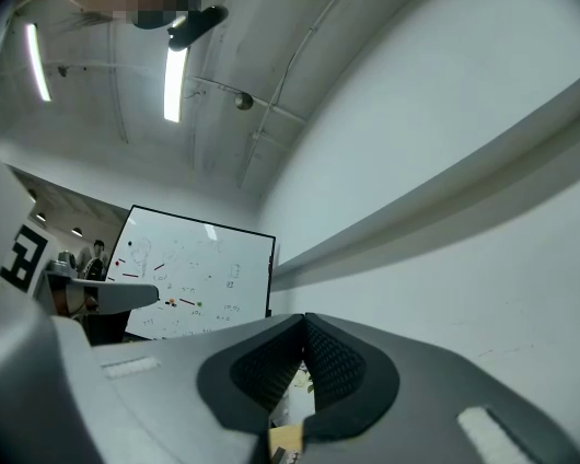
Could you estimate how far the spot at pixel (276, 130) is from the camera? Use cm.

About 176.5 cm from the camera.

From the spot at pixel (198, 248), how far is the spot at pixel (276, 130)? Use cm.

Close to 154.7 cm.

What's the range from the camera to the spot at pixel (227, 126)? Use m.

Depth: 1.977 m.

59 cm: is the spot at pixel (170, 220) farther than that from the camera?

Yes

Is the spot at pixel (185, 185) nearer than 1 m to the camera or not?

No

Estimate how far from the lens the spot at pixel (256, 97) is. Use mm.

Close to 1376 mm.

